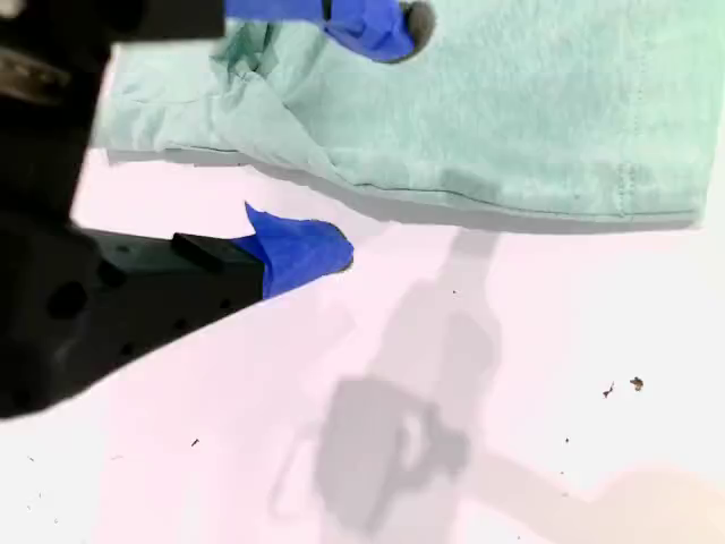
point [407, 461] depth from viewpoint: 154 millimetres
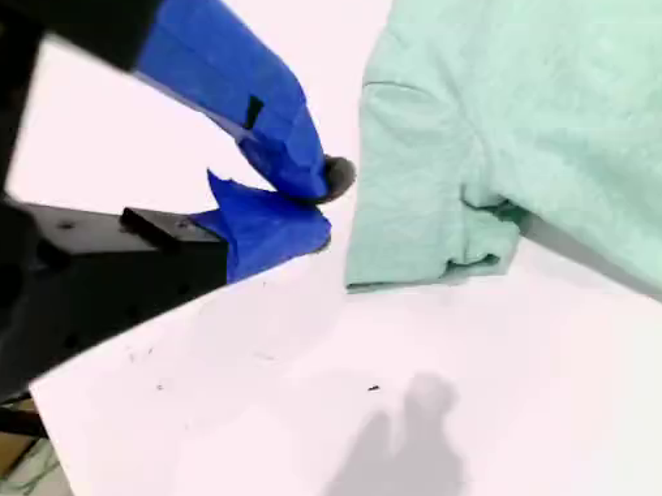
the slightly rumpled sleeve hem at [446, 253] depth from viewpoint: 190 millimetres
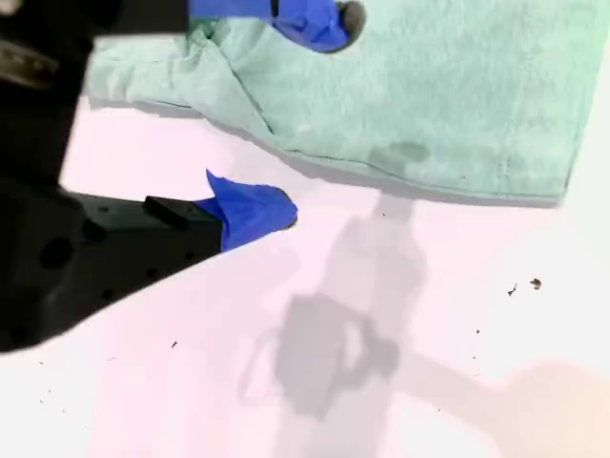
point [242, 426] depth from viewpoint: 175 millimetres
